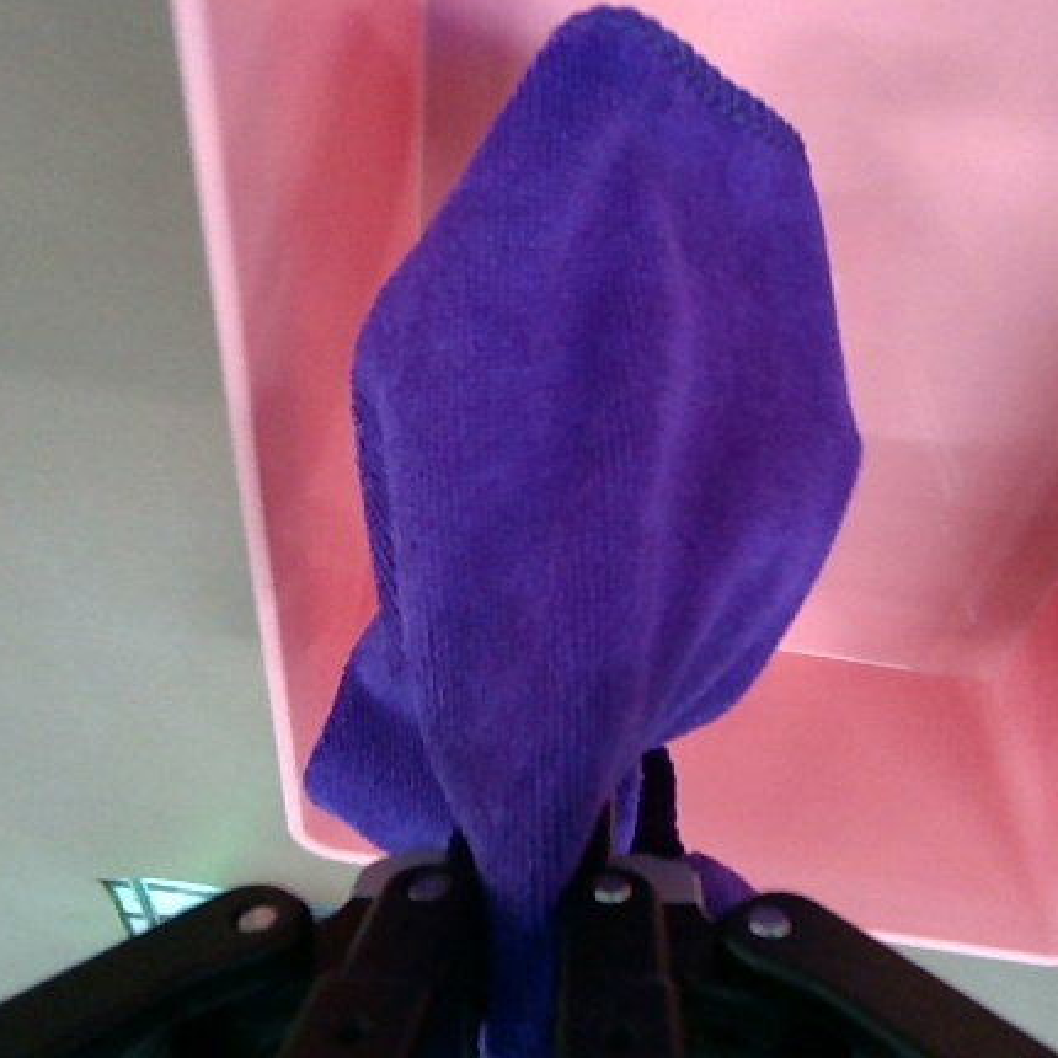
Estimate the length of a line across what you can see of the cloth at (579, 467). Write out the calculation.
Actual size ≈ 14.9 cm
Edges: (371, 837), (778, 117)
Size in pixels = √((778 − 371)² + (837 − 117)²) = 827 px
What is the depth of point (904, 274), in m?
0.256
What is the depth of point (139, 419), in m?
0.311
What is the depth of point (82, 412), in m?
0.312
